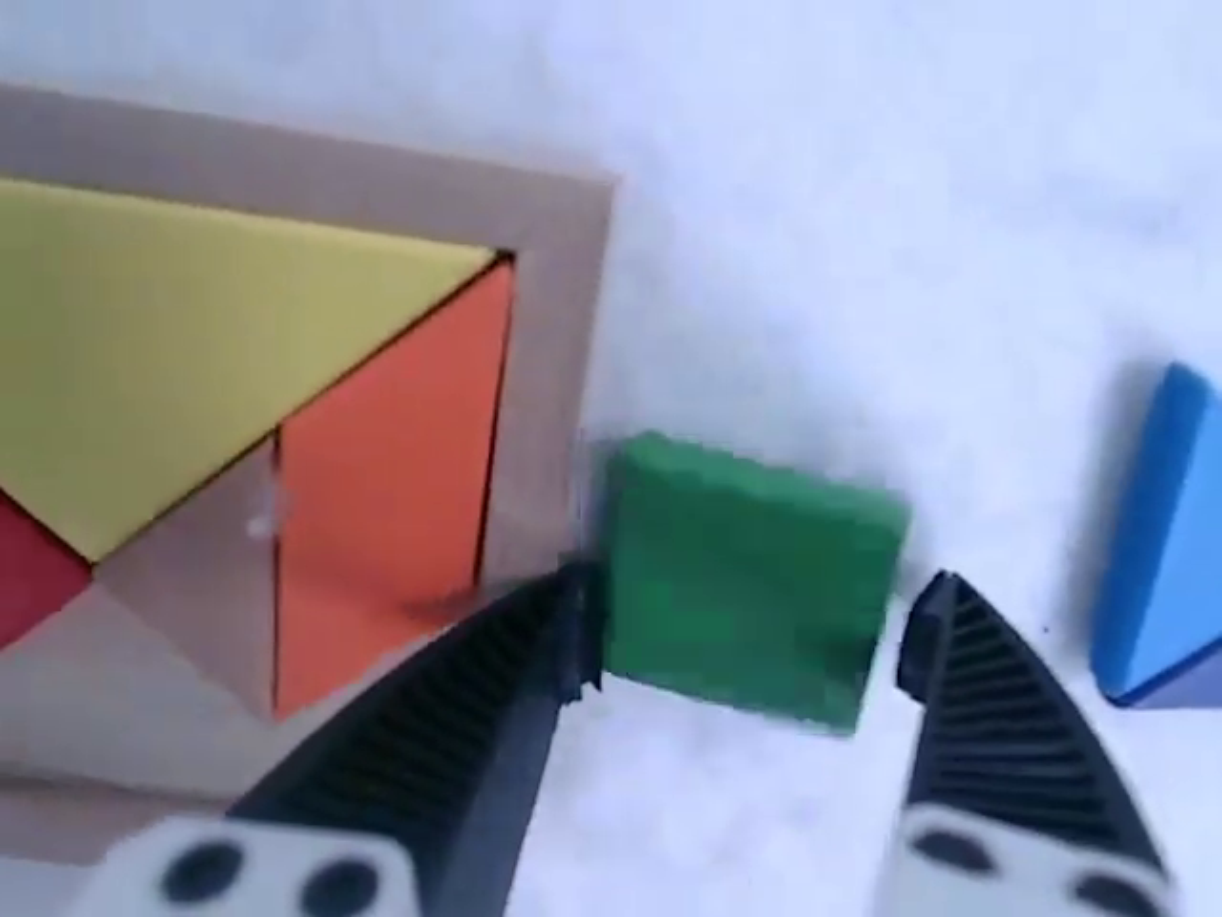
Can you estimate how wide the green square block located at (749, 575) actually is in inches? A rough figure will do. 2 inches
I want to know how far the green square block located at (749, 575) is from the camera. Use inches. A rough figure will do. 5 inches
